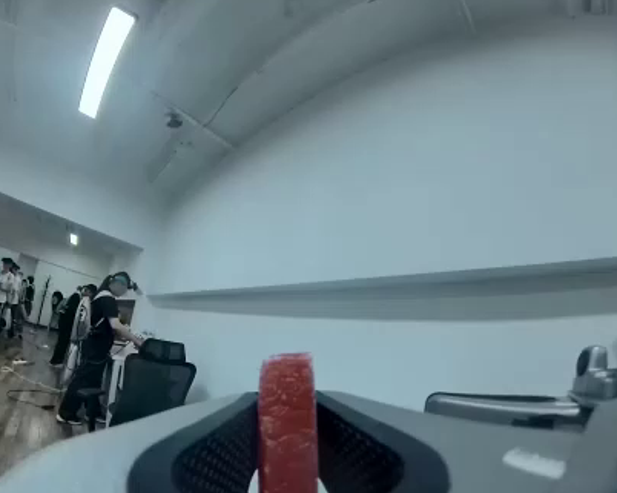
[INFO] the point at x=92, y=203 or the point at x=280, y=303 in front: the point at x=280, y=303
[INFO] z offset the point at x=270, y=220 from the point at x=473, y=337: 0.8 m
[INFO] farther from lens, the point at x=122, y=102 or the point at x=280, y=275: the point at x=122, y=102
[INFO] the point at x=114, y=152 range from camera: 2.5 m
